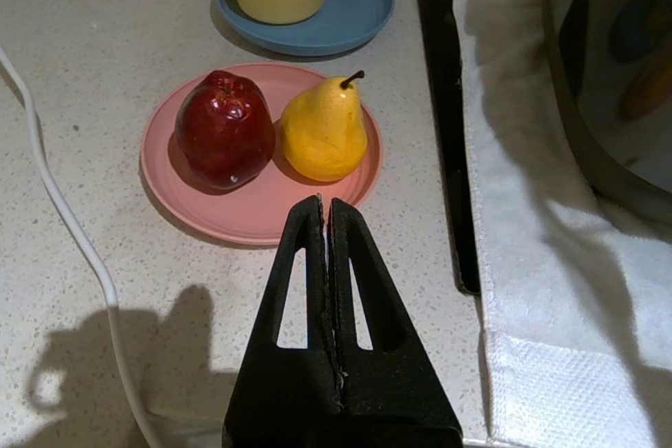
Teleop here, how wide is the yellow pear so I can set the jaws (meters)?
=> 0.065 metres
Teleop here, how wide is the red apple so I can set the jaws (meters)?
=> 0.071 metres
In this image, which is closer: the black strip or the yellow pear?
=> the yellow pear
